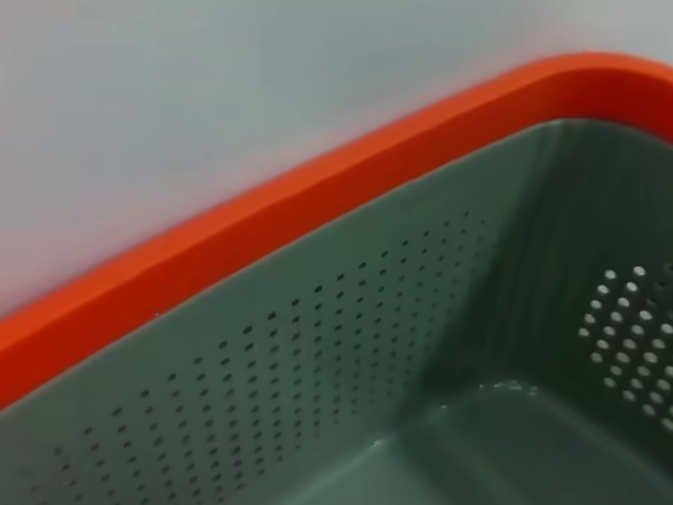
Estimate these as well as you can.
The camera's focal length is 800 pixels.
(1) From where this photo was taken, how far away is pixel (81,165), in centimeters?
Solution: 20.4
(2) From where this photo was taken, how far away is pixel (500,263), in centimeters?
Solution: 35.0
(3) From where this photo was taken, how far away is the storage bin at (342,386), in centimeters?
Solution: 33.7
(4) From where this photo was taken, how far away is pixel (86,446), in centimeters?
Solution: 24.8
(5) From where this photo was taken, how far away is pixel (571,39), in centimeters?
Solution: 30.2
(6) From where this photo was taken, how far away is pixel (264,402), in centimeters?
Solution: 30.5
